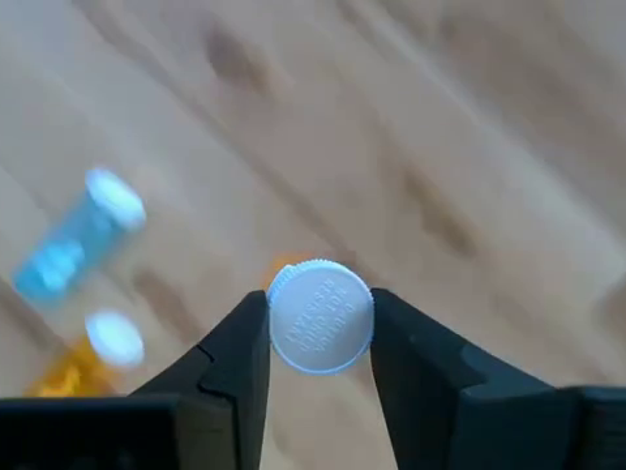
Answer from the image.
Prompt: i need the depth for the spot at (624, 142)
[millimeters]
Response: 204 millimeters.

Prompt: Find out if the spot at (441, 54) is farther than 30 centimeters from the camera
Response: No.

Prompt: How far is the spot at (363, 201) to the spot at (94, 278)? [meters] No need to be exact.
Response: 0.14 meters.

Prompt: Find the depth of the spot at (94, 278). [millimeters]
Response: 198 millimeters.

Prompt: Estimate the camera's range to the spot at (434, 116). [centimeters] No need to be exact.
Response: 20 centimeters.

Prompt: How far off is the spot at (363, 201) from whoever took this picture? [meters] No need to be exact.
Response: 0.20 meters.

